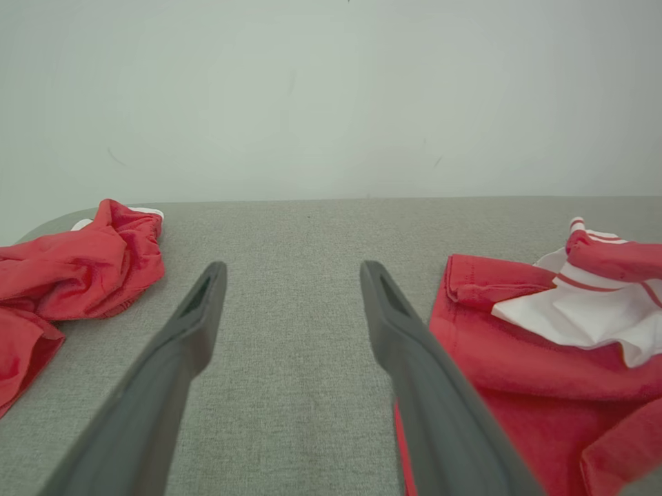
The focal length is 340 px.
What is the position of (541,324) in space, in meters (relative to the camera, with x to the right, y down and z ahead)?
(0.138, 0.051, 0.240)

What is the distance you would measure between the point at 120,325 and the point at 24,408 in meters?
0.076

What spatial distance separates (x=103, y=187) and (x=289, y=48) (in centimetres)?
39.4

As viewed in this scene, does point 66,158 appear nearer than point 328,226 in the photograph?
No

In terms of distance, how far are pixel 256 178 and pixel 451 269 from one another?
1.268 feet

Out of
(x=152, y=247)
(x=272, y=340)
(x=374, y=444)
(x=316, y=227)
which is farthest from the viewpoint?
(x=316, y=227)

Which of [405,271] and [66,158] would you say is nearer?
[405,271]

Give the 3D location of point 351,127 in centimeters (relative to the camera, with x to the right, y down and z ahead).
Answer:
(3.2, -19.7, 55.5)

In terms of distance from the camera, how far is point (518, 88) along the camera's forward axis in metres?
0.561

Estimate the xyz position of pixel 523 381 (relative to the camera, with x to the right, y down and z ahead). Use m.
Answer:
(0.113, 0.080, 0.215)

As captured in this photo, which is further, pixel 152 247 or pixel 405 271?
pixel 405 271

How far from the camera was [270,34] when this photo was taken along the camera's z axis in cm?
46.6

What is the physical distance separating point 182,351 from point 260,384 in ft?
0.501

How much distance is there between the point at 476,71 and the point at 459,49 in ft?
0.144

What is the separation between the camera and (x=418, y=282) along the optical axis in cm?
30.0

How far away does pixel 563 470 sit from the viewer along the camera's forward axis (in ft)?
0.611

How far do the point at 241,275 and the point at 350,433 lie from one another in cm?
15.5

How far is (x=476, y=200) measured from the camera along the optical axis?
46.9cm

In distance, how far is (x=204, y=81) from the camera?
484 mm

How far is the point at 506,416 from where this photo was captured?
0.208 meters

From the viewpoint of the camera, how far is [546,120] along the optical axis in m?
0.597

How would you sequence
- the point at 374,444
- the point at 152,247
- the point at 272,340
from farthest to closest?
the point at 152,247
the point at 272,340
the point at 374,444

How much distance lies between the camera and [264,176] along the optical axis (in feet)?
1.891
